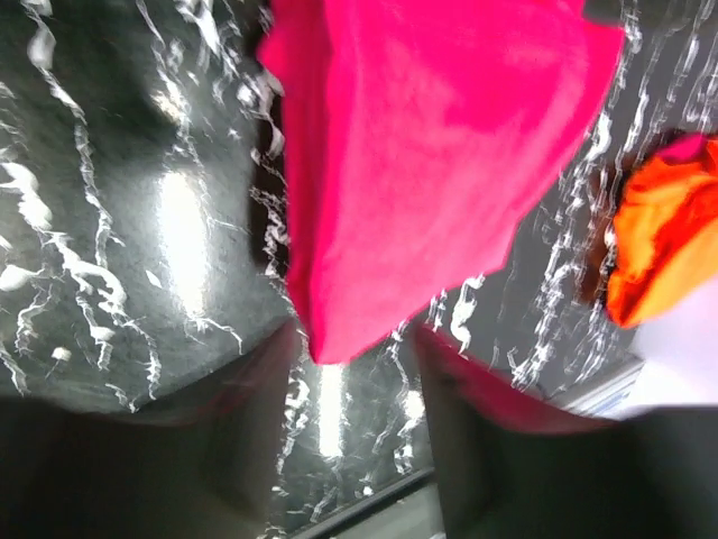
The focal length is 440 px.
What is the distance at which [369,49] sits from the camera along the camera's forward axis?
0.181 metres

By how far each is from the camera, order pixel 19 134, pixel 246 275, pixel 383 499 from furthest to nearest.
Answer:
1. pixel 383 499
2. pixel 246 275
3. pixel 19 134

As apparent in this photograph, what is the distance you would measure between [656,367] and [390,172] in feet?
2.438

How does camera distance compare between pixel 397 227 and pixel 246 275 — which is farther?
pixel 246 275

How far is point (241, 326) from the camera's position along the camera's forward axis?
0.908 ft

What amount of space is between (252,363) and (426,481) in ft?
1.551

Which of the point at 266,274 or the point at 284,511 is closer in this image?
the point at 266,274

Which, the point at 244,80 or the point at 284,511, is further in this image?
the point at 284,511

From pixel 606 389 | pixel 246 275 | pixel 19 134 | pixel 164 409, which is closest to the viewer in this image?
pixel 164 409

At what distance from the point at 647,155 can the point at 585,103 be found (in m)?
0.253

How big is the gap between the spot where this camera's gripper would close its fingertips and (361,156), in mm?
85

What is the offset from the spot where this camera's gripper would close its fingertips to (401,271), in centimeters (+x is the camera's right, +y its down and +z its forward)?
(2.4, -2.1, 9.2)

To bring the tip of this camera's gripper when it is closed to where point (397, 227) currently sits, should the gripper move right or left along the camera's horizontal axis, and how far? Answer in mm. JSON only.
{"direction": "right", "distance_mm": 21}

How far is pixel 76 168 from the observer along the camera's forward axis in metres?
0.194

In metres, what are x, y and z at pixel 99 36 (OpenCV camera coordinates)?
(-0.108, -0.098, 0.178)

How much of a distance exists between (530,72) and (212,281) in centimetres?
21.0

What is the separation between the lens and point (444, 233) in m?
0.251

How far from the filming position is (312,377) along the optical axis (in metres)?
0.330

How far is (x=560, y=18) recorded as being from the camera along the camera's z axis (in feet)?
0.780

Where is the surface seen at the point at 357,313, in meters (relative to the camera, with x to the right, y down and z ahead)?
(-0.002, 0.021, 0.230)

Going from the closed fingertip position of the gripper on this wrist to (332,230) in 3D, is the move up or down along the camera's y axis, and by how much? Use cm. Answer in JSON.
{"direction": "up", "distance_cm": 3.9}

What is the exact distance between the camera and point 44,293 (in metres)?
0.208

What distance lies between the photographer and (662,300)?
53.0 centimetres

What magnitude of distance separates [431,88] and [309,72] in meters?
0.057

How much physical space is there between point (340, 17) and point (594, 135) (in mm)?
300

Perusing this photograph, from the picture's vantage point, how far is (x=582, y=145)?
1.257ft

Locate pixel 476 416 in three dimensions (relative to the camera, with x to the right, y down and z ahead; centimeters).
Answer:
(1.9, 2.4, 7.3)
